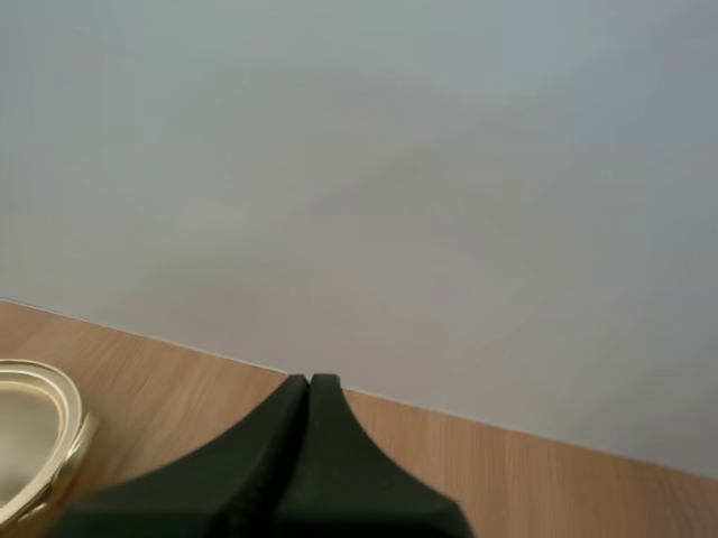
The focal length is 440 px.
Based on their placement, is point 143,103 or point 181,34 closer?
point 181,34

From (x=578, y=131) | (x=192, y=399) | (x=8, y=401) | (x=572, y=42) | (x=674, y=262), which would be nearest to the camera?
(x=572, y=42)

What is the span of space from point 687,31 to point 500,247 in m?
0.170

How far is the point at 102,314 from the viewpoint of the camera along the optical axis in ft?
1.686

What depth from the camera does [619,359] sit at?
38.2 cm

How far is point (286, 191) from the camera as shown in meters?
0.357

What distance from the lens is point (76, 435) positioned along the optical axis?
34.0 cm

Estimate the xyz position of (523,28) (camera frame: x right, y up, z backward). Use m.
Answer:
(0.096, 0.146, -0.257)

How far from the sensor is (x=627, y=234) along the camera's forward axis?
0.315 m

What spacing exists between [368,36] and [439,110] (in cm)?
6.6

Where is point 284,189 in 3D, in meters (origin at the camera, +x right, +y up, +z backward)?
(-0.063, 0.069, -0.357)

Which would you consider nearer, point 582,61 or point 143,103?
point 582,61

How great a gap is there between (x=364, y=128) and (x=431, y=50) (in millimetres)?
68

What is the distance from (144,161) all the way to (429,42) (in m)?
0.255

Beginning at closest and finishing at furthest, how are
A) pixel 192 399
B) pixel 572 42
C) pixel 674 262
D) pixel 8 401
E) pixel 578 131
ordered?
pixel 572 42 < pixel 578 131 < pixel 674 262 < pixel 8 401 < pixel 192 399

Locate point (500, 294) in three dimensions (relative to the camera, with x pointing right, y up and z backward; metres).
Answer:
(0.118, -0.018, -0.370)

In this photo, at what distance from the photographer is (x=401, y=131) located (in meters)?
0.308

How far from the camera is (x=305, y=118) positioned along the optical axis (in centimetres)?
31.8

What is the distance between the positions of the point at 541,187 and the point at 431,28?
0.431 feet

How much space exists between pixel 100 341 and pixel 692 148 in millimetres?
587

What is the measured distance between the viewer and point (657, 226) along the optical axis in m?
0.307

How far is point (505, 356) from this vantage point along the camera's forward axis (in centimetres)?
41.0

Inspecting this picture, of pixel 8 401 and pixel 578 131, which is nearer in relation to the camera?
pixel 578 131
